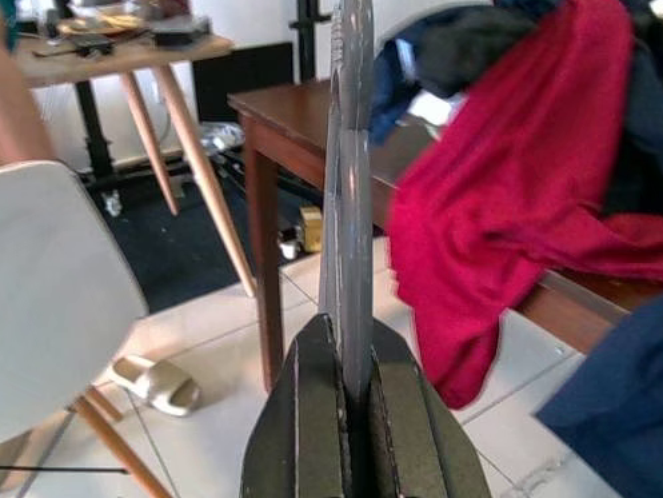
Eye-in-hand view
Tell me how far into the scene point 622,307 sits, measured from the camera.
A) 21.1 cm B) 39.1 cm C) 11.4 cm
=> B
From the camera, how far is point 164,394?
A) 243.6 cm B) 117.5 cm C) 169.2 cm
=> B
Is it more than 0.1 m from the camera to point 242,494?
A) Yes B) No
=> B
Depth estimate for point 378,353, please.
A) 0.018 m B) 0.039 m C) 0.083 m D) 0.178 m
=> C
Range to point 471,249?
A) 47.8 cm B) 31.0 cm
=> A
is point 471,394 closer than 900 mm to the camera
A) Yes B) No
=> A
